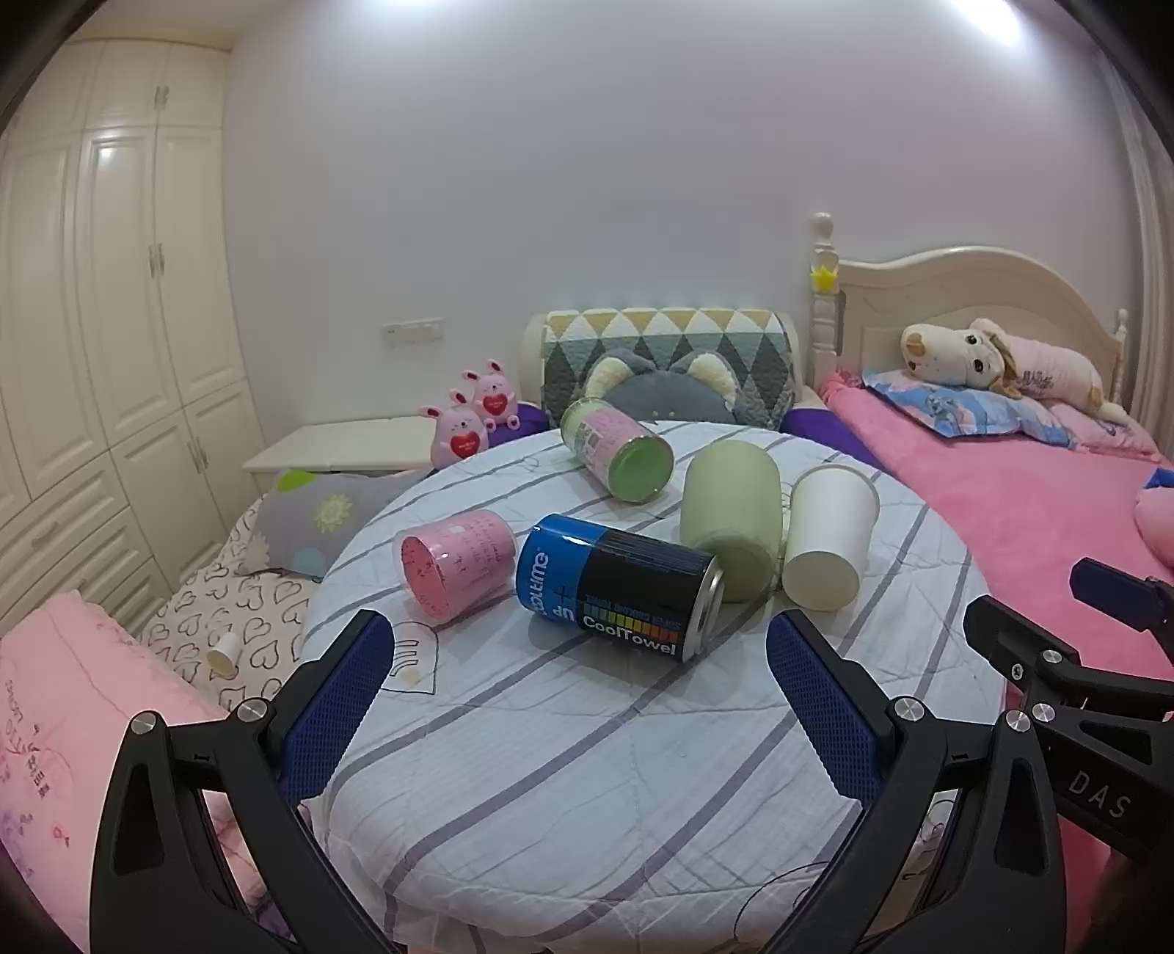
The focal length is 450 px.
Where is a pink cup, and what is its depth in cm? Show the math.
Location: (456, 561)
Endpoints: (438, 521), (483, 601)
Apparent span = √((483 − 438)² + (601 − 521)²) = 92 px
Actual span ≈ 5.8 cm
Depth = focal length × actual span ÷ apparent span = 450 × 5.8 ÷ 92 = 28.4 cm
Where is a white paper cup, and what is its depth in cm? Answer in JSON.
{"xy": [829, 543], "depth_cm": 23.6}
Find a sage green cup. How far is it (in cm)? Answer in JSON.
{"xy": [729, 521], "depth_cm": 26.2}
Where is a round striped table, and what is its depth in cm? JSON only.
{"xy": [587, 770], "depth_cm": 17.9}
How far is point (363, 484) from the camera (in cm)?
109.5
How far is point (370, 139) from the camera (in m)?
1.067
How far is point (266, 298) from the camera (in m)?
1.389
